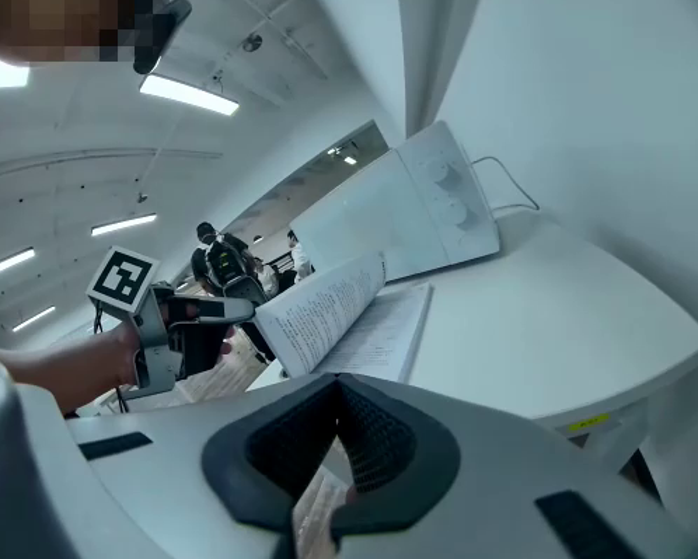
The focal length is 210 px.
Of the spot at [422, 259] and the spot at [161, 209], the one nearer the lens is the spot at [422, 259].
Looking through the camera, the spot at [150, 296] is about 166 mm away.
Of the pair the spot at [430, 188] and the spot at [401, 268], the one farther out is the spot at [401, 268].
